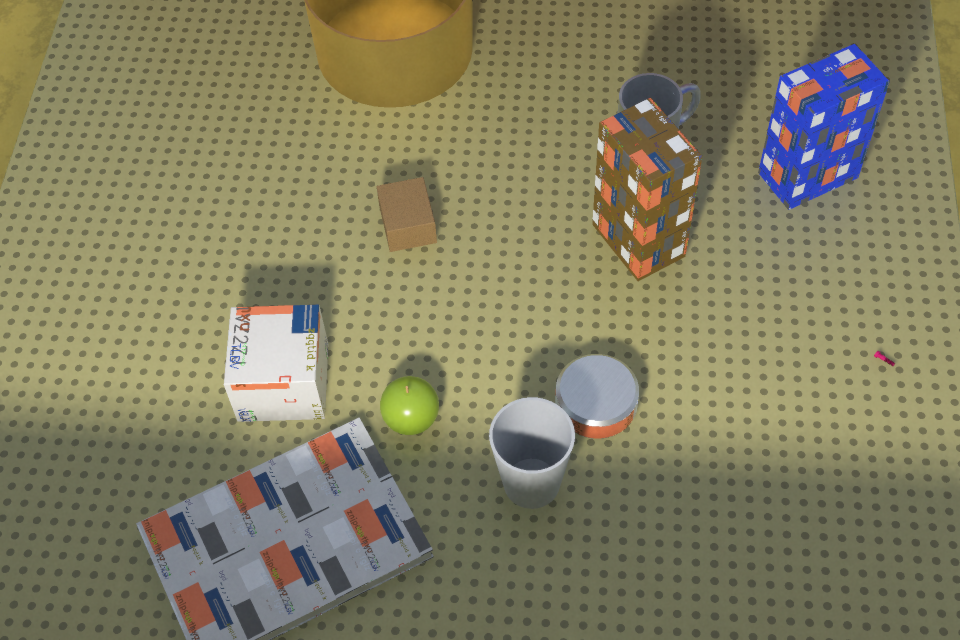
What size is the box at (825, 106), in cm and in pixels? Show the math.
Physical size: about 18.8 cm
Edge pixels: (792, 207), (845, 48)
Size in pixels = sqrt((845 - 792)^2 + (207 - 48)^2) = 168 px
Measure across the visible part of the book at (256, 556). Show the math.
Physical size: about 24.2 cm
Edge pixels: (169, 598), (398, 489)
Size in pixels = sqrt((398 - 169)^2 + (598 - 489)^2) = 254 px
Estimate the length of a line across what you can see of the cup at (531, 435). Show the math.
Physical size: about 10.6 cm
Edge pixels: (510, 499), (544, 399)
Size in pixels = sqrt((544 - 510)^2 + (499 - 399)^2) = 106 px
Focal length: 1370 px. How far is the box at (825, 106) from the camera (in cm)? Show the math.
Distance = focal length * physical size / size in pixels = 1370 * 18.8 / 168 = 153.3 cm
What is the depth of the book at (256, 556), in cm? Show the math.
Distance = focal length * physical size / size in pixels = 1370 * 24.2 / 254 = 130.5 cm
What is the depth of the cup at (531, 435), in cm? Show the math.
Distance = focal length * physical size / size in pixels = 1370 * 10.6 / 106 = 137.0 cm
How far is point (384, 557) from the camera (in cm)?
132.4
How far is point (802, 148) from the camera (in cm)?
146.6
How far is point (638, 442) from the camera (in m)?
1.403
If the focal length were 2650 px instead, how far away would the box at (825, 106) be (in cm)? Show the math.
Distance = focal length * physical size / size in pixels = 2650 * 18.8 / 168 = 296.5 cm
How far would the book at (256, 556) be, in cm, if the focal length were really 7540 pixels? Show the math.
Distance = focal length * physical size / size in pixels = 7540 * 24.2 / 254 = 718.4 cm
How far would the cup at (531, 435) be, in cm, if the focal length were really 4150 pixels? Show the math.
Distance = focal length * physical size / size in pixels = 4150 * 10.6 / 106 = 415.0 cm
